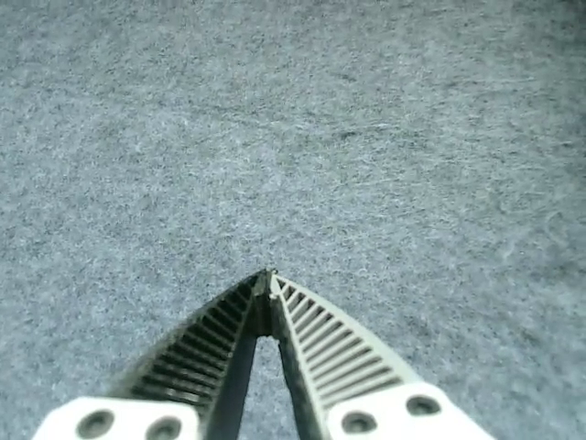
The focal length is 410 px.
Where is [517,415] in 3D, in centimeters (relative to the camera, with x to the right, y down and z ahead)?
(8.2, 7.2, 15.1)

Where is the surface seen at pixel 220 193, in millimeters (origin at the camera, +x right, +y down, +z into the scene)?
(-36, -13, 207)

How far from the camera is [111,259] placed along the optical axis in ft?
0.67

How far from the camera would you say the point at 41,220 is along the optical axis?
0.22 meters

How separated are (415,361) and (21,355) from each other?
0.18 metres

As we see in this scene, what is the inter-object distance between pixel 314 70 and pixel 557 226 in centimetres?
14.0

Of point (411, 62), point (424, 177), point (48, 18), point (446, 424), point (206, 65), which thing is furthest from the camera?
point (48, 18)

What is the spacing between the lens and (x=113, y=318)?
19.1 centimetres

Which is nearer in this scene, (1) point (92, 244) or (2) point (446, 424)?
(2) point (446, 424)

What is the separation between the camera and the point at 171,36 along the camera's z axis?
0.25 meters

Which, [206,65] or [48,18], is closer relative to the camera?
[206,65]

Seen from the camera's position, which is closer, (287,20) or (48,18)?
(287,20)

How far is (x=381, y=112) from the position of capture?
0.21m

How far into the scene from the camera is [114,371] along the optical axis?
18.2cm

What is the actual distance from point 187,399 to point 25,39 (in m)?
0.29

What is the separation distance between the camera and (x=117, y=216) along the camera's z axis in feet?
0.69

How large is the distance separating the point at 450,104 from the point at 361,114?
1.69 inches

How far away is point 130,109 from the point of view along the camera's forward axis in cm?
23.7

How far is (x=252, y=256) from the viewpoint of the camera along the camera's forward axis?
0.628 ft

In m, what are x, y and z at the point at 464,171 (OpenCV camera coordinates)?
(0.078, -0.022, 0.189)

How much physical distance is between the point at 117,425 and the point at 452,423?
0.06 meters

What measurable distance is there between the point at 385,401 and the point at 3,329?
0.20 m

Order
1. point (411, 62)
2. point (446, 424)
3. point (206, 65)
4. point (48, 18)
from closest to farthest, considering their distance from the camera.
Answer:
point (446, 424), point (411, 62), point (206, 65), point (48, 18)
